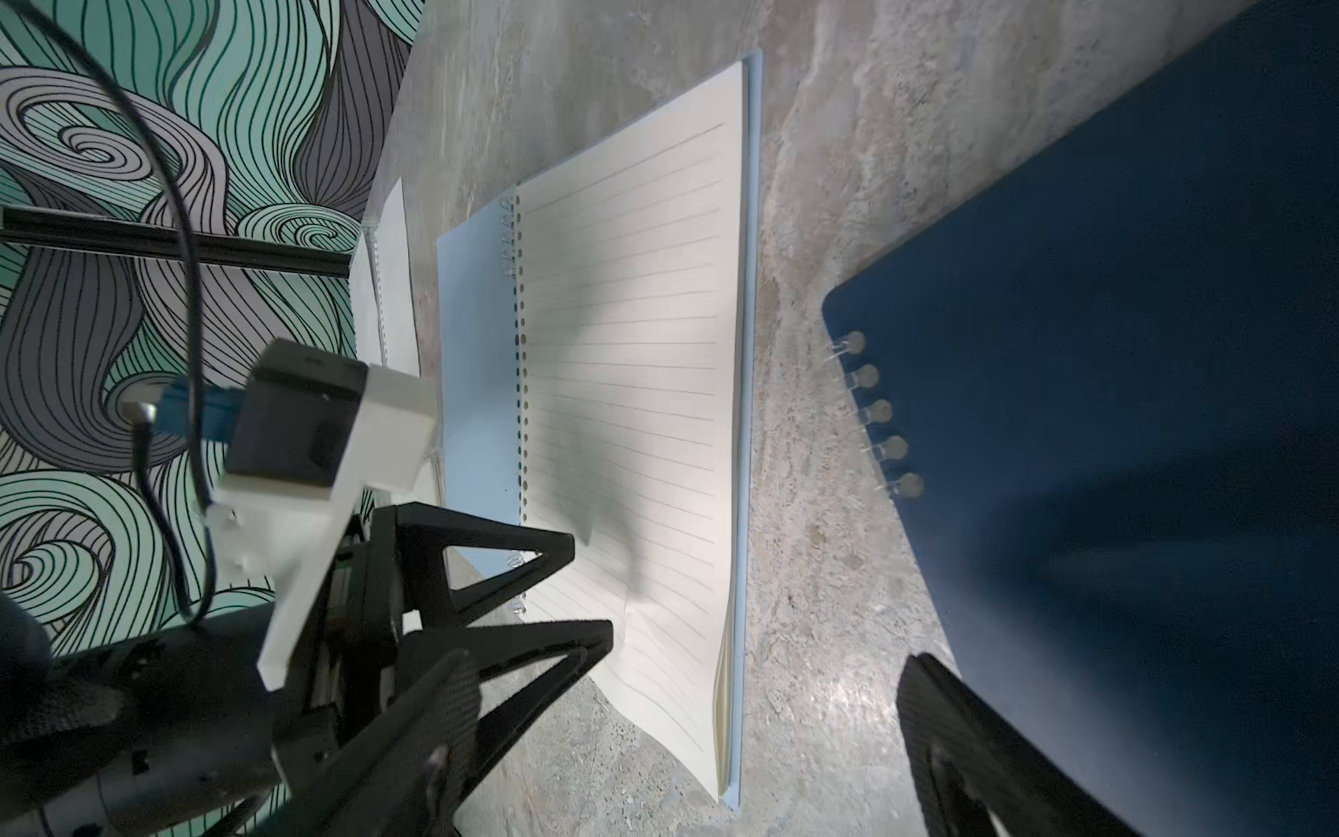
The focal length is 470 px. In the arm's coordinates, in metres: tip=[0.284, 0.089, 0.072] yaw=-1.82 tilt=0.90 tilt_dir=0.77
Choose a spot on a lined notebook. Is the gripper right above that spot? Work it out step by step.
Lined notebook: at (621, 286)
Spot straight below the gripper: (850, 586)
Offset right in the image: about -0.112 m
Offset up in the image: about 0.102 m
Image right, in the arm's axes = (cos(yaw), sin(yaw)) = (cos(-1.82), sin(-1.82)) = (-0.247, -0.969)
Image up, in the arm's axes = (-sin(yaw), cos(yaw)) = (0.969, -0.247)
Move = offset right * image right + offset up * image up = -0.112 * (-0.247, -0.969) + 0.102 * (0.969, -0.247) = (0.127, 0.083) m
Goal = tip + move = (0.284, 0.089) + (0.127, 0.083) = (0.411, 0.172) m
Distance to move = sqrt(0.127^2 + 0.083^2) = 0.152 m
Lined up (within 0.02 m)? 0.152 >= 0.02, so no
